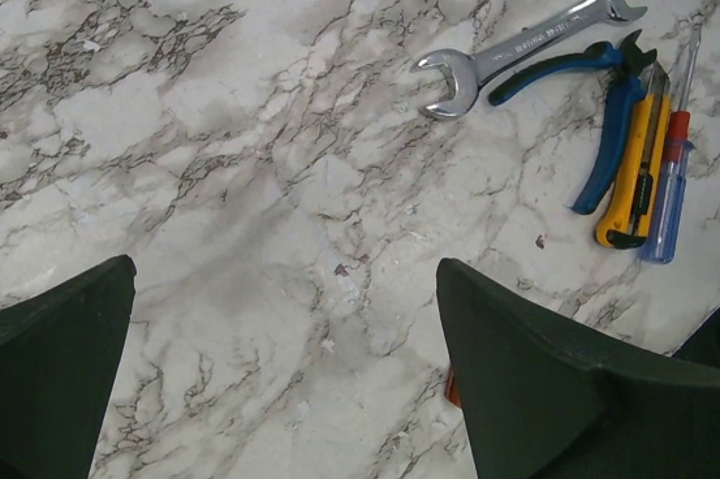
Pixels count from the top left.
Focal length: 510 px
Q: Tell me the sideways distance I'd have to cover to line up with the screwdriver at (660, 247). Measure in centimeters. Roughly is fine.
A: It comes to 27 cm right.
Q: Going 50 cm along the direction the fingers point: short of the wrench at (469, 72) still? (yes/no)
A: no
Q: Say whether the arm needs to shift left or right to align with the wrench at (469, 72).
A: That's right.
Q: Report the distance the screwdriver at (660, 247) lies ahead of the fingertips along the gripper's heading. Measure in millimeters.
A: 135 mm along the approach axis.
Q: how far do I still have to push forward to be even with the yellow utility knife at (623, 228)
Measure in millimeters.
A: Estimated 140 mm.
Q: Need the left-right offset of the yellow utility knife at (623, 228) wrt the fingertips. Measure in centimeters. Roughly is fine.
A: 23 cm right, roughly.
